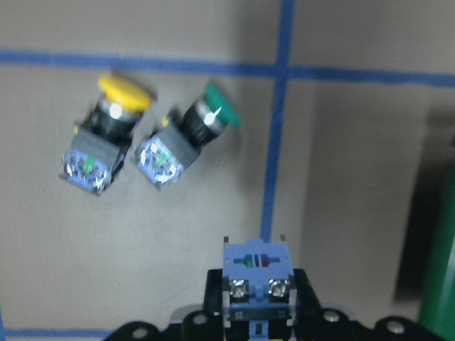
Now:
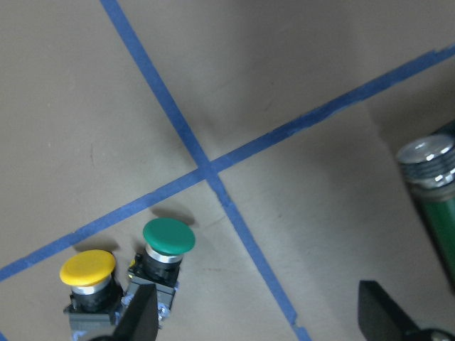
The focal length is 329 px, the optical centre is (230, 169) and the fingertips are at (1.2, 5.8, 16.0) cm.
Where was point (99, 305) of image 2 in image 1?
[114, 137]
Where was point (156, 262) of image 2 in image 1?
[199, 121]
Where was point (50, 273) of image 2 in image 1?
[68, 87]
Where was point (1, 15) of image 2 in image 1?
out of view
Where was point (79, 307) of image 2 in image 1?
[95, 126]
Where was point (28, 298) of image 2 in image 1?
[27, 98]
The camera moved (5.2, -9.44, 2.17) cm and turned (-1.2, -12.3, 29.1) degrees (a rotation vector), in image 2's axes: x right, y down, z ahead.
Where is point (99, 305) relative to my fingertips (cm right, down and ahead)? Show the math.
In image 1: (114, 137)
Lens distortion: small
Corrected for the turn = (114, 137) rotated by (1.2, 12.3, -29.1) degrees = (184, 173)
Disparity in y = 173 - 305 = -132 px
Pixels from centre = 173 - 169 = 4 px
Depth = (focal length * move down - pixels from centre * move ahead) / disparity = (329 * (-9.44) - 4 * 2.17) / (-132) = (-3105.76 - 8.68) / (-132) = -3114.44 / (-132) = 23.6 cm
Right of the camera = (x - centre x) * depth / focal length = (99 - 230) * 23.6 / 329 = -9.4 cm
Down from the camera = (y - centre y) * depth / focal length = (305 - 169) * 23.6 / 329 = 9.8 cm
Offset = (right, down, depth) - fingertips = (-9.4, 9.8, 23.6) - (1.2, 5.8, 16.0) = (-10.6, 4.0, 7.6) cm
Between the fingers? no
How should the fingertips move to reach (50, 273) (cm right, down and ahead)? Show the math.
In image 1: (68, 87)
Lens distortion: small
Corrected for the turn = (68, 87) rotated by (1.2, 12.3, -29.1) degrees = (127, 153)
Disparity in y = 153 - 273 = -120 px
Pixels from centre = 153 - 169 = -16 px
Depth = (focal length * move down - pixels from centre * move ahead) / disparity = (329 * (-9.44) - (-16) * 2.17) / (-120) = (-3105.76 - (-34.72)) / (-120) = -3071.04 / (-120) = 25.6 cm
Right of the camera = (x - centre x) * depth / focal length = (50 - 230) * 25.6 / 329 = -14.0 cm
Down from the camera = (y - centre y) * depth / focal length = (273 - 169) * 25.6 / 329 = 8.1 cm
Offset = (right, down, depth) - fingertips = (-14.0, 8.1, 25.6) - (1.2, 5.8, 16.0) = (-15.2, 2.3, 9.6) cm
Between the fingers? no
